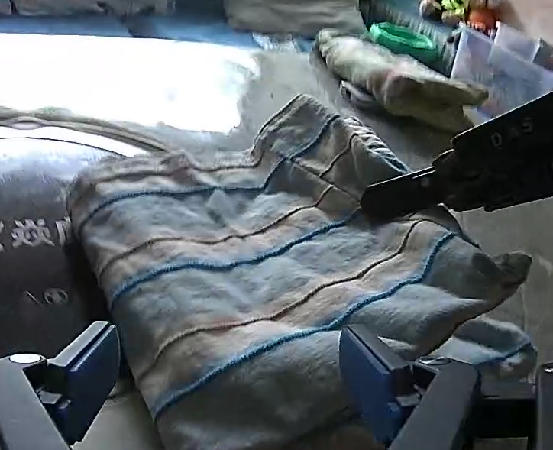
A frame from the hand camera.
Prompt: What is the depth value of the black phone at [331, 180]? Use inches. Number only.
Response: Not found

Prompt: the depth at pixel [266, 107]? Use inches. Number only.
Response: 21.5

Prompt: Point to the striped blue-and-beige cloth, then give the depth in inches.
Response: [250, 272], 10.3 in

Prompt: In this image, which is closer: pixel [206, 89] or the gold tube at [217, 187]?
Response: Not in frame

